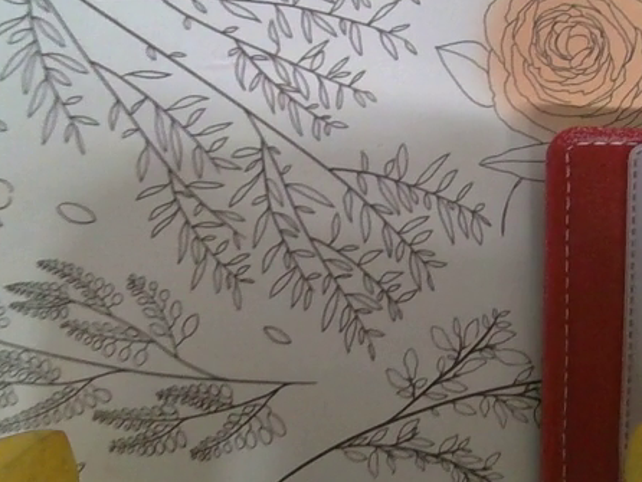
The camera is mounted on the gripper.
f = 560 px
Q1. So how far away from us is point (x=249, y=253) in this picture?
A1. 4.4 inches.

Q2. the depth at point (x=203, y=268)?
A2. 4.4 inches.

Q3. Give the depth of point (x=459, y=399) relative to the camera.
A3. 4.3 inches.

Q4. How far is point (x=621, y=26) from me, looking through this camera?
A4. 4.4 inches.

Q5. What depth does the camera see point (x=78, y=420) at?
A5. 4.4 inches.

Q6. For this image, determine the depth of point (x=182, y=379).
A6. 4.4 inches.

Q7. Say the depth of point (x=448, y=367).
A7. 4.3 inches.

